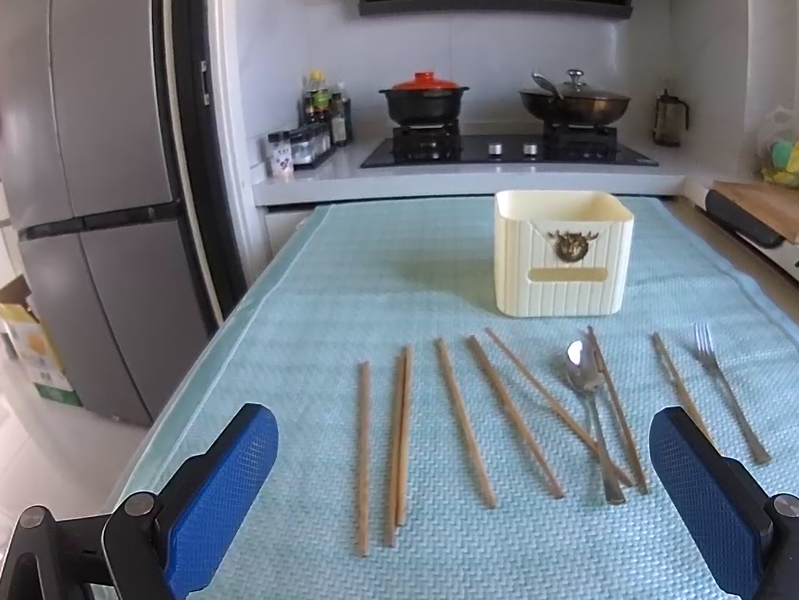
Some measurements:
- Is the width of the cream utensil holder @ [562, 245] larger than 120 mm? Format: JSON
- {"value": true}
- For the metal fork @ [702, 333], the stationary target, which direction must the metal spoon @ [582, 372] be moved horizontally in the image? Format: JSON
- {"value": "right"}
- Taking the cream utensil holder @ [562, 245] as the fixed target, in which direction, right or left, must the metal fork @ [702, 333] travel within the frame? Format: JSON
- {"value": "left"}
